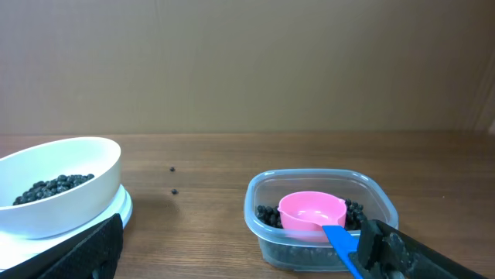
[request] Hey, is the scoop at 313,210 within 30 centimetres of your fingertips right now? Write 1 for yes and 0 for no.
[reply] 1
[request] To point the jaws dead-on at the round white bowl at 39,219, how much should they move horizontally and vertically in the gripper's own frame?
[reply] You'd move 21.6 centimetres to the left and 11.3 centimetres down.
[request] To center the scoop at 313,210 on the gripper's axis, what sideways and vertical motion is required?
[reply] To center the scoop at 313,210 on the tool axis, the gripper moves 8.0 centimetres to the right and 12.8 centimetres down.
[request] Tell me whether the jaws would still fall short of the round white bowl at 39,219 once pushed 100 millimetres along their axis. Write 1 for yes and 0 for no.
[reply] 1
